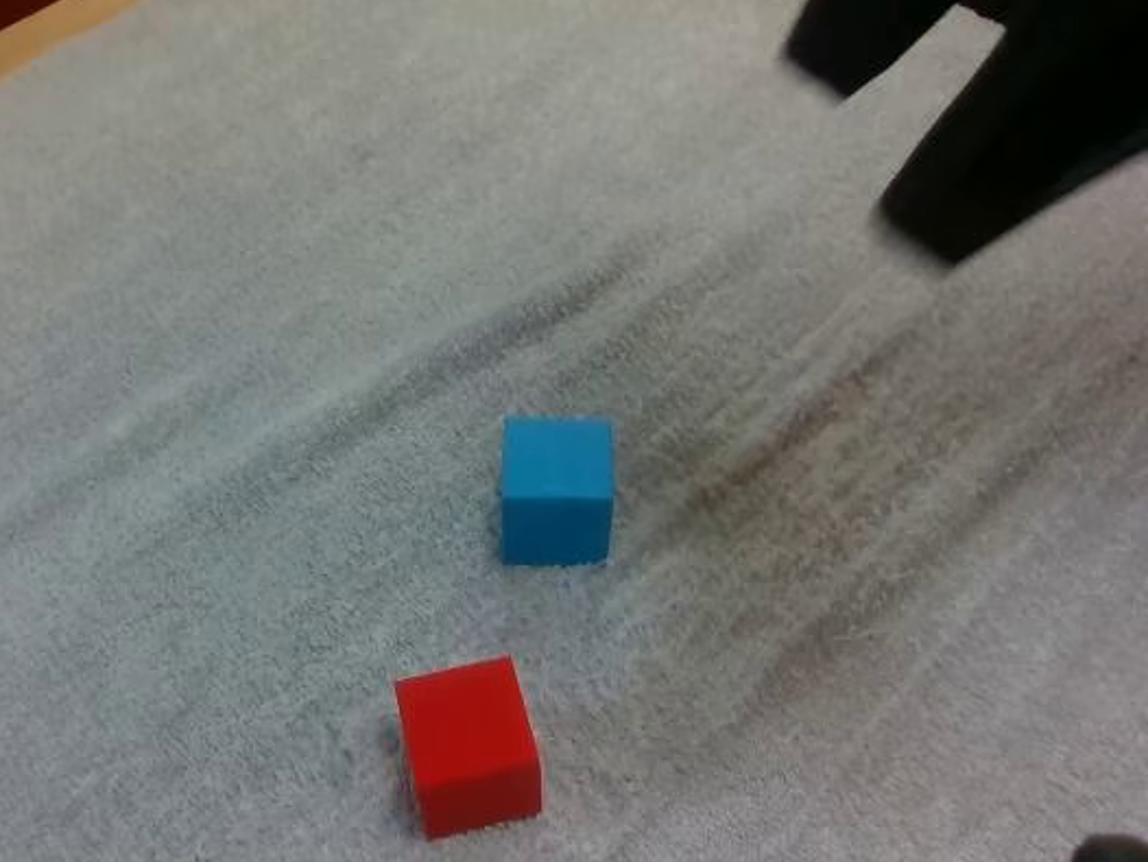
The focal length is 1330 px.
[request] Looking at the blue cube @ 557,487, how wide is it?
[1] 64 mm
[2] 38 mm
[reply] 2
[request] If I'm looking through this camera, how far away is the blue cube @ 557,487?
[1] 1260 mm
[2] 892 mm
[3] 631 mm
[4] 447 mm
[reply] 4
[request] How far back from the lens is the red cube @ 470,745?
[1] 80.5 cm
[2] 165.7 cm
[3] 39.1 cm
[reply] 3
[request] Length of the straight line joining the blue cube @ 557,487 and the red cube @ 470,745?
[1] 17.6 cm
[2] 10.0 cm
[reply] 2
